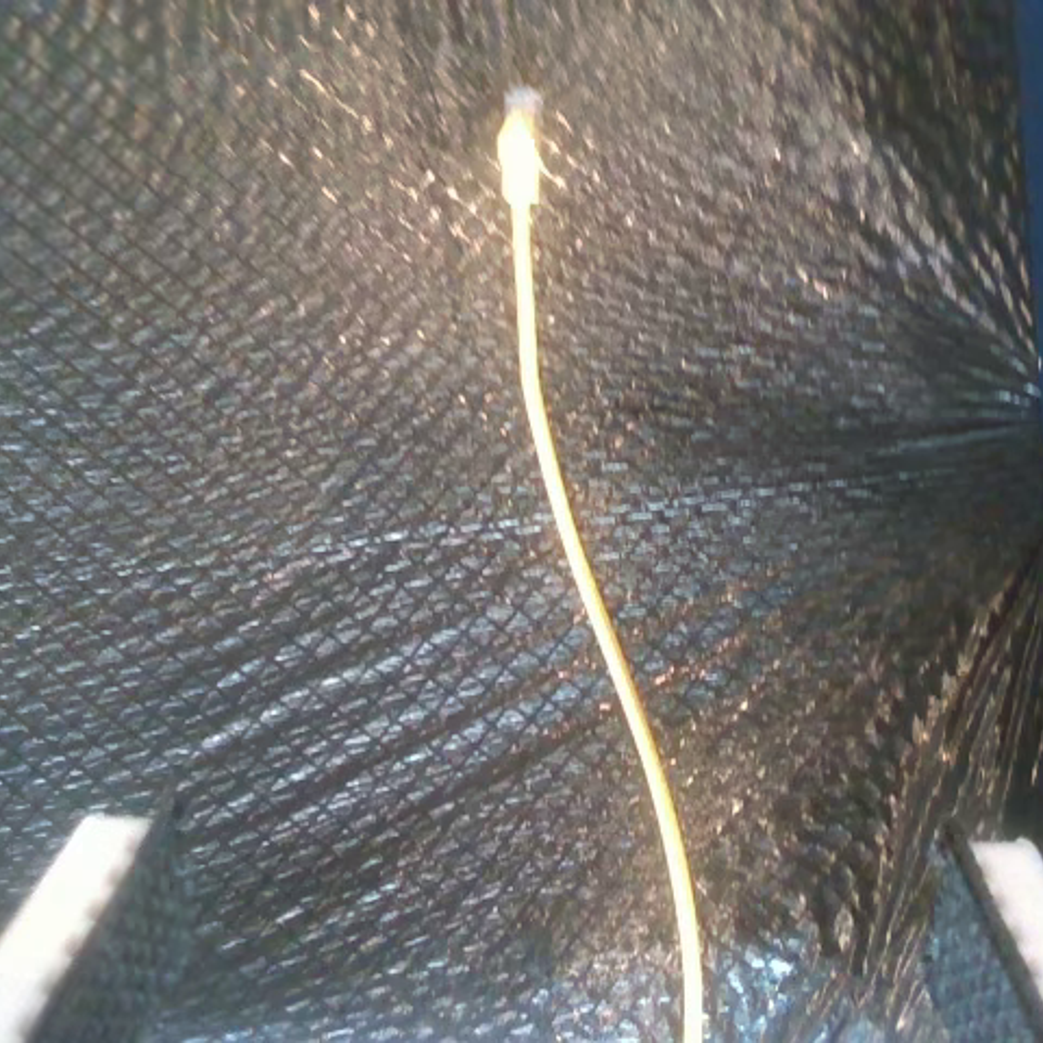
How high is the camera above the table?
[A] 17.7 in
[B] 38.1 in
[A] 17.7 in
